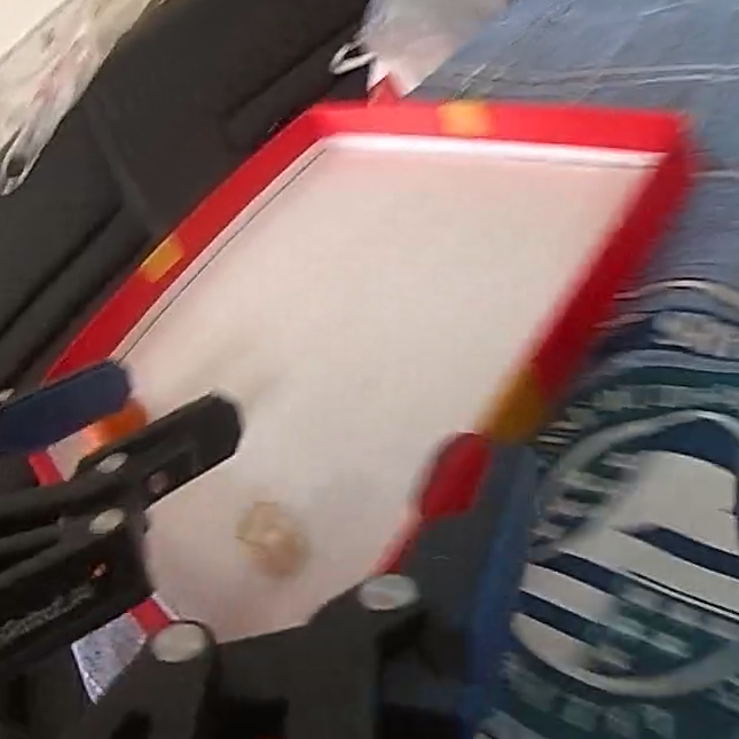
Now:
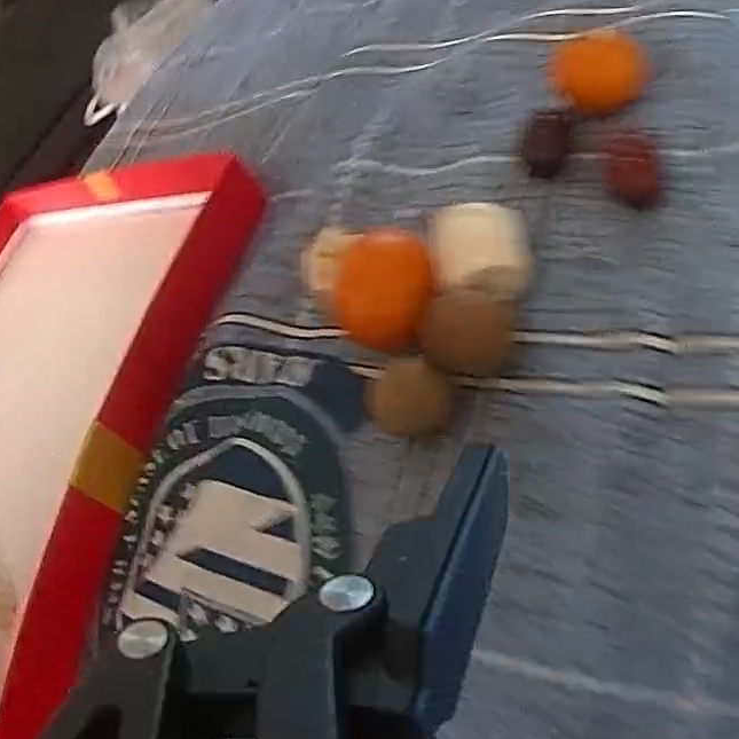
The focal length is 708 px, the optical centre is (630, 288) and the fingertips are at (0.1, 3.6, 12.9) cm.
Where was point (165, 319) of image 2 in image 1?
[607, 269]
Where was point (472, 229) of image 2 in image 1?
out of view
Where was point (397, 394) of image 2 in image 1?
out of view
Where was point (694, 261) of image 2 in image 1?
out of view
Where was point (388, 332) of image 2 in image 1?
out of view
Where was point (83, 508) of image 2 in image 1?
[491, 460]
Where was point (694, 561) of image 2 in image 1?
out of view
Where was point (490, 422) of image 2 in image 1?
out of view
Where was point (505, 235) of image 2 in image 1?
out of view
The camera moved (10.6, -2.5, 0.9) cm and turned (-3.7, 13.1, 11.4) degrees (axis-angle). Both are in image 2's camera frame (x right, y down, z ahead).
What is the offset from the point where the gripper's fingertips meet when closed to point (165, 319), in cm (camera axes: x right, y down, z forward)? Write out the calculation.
Match in image 1: (607, 269)
Lens distortion: too large to triangulate
Depth by eye ~ 21.6 cm
Right of the camera ~ -16.9 cm
Down from the camera ~ 1.1 cm
Offset = (right, down, depth) - fingertips = (-16.9, 1.1, 21.6) - (0.1, 3.6, 12.9) = (-17.0, -2.5, 8.7) cm
If I closed now, would that point be between the fingertips? no
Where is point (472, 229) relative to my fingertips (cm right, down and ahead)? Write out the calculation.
Match in image 1: out of view, so can't triangulate
Depth by eye ~ 19.3 cm
Right of the camera = (x - centre x) * depth / focal length = (472 - 630) * 19.3 / 708 = -4.3 cm
Down from the camera = (y - centre y) * depth / focal length = (229 - 288) * 19.3 / 708 = -1.6 cm
Offset = (right, down, depth) - fingertips = (-4.3, -1.6, 19.3) - (0.1, 3.6, 12.9) = (-4.4, -5.2, 6.4) cm
If I closed now, would that point be between the fingertips? no
